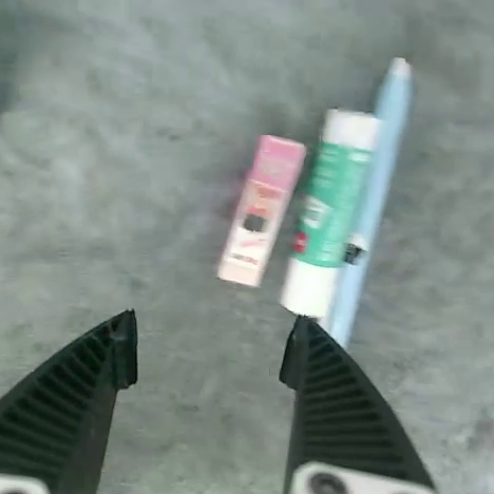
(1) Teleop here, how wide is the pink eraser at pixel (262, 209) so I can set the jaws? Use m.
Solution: 0.019 m
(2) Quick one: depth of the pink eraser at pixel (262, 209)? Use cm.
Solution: 18.8 cm
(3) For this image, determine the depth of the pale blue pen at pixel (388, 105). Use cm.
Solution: 18.8 cm
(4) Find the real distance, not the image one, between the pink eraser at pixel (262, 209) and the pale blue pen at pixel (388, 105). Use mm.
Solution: 64 mm
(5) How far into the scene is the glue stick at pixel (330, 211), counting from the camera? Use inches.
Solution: 7.4 in
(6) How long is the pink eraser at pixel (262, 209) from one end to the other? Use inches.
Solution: 2.3 in
